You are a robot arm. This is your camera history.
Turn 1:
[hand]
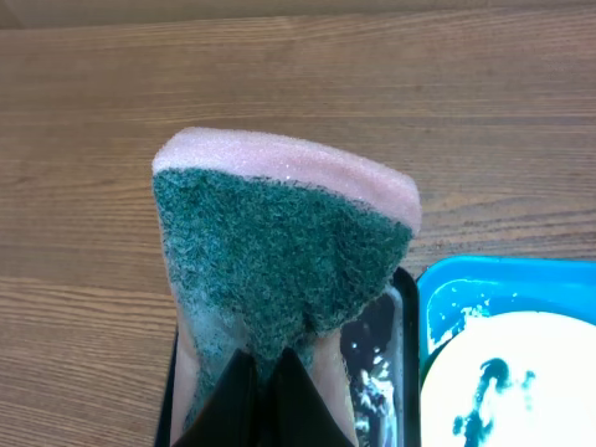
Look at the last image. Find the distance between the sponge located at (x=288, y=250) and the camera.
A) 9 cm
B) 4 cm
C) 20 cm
A)
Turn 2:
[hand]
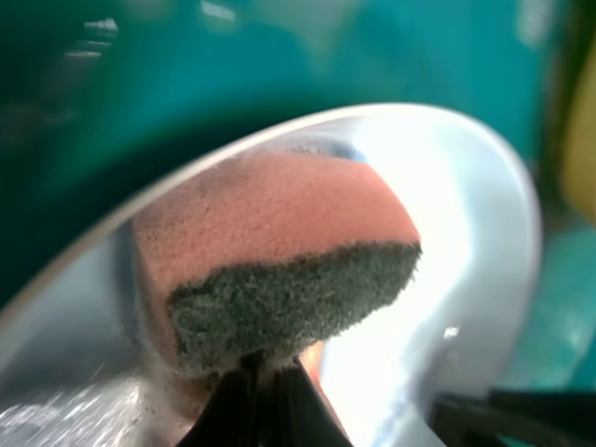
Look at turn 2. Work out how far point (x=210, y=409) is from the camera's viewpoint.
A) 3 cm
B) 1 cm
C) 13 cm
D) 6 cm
D)
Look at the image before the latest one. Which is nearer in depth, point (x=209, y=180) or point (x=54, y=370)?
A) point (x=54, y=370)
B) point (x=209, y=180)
B)
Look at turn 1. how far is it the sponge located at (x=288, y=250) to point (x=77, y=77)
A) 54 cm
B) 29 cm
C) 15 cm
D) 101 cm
A)
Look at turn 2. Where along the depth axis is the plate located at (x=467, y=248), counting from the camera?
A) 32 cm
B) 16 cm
B)
